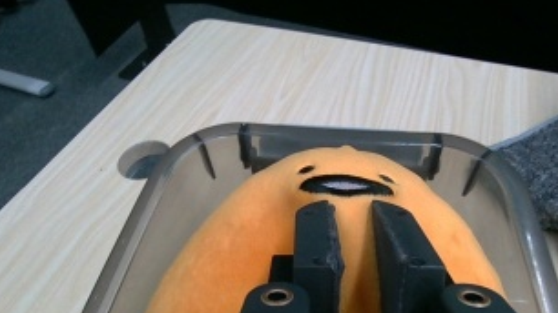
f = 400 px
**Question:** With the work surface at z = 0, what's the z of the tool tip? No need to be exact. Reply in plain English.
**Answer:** The drop is 16 centimeters.

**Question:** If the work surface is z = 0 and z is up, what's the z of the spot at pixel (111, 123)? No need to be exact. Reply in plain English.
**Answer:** Its height is 0 centimeters.

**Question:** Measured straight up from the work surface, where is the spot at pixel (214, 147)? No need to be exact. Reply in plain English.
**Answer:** Its height is 12 centimeters.

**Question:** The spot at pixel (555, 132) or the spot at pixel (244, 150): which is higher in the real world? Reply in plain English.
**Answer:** The spot at pixel (244, 150) is higher.

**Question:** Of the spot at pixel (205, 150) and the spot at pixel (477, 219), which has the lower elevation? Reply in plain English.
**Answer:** It's the spot at pixel (477, 219).

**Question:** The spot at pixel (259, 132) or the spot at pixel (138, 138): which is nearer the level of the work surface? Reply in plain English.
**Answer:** It's the spot at pixel (138, 138).

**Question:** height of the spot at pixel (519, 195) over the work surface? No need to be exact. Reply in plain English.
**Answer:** Its height is 13 centimeters.

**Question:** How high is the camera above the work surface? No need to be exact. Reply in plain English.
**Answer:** It's 26 centimeters up.

